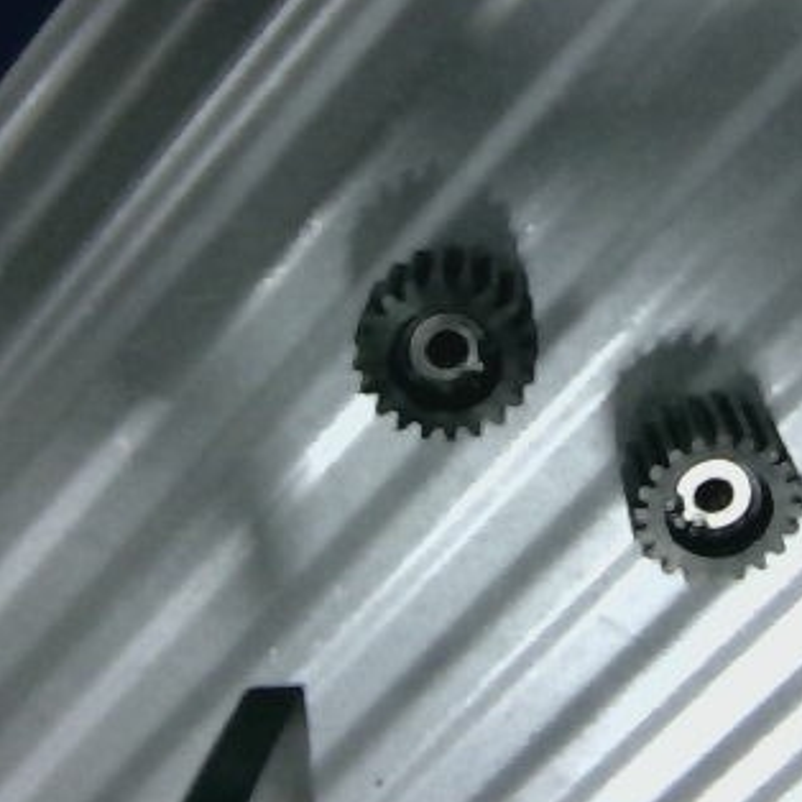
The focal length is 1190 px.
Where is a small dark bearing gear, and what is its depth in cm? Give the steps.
Location: (448, 328)
Endpoints: (445, 249), (445, 435)
Apparent span = 435 - 249 = 186 px
Physical span ~ 2.2 cm
Depth = focal length * physical span / apparent span = 1190 * 2.2 / 186 = 14.1 cm
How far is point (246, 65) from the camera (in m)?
0.14
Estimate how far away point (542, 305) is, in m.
0.15
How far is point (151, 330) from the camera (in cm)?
14.7
